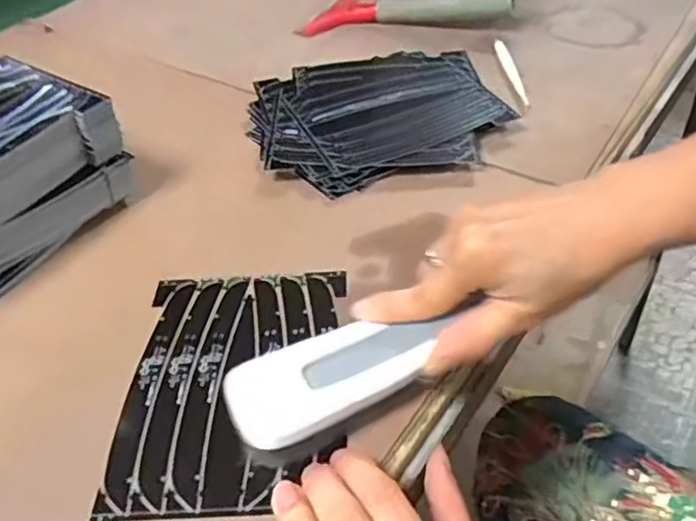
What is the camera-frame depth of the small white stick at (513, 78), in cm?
59.2
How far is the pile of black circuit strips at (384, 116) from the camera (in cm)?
54.5
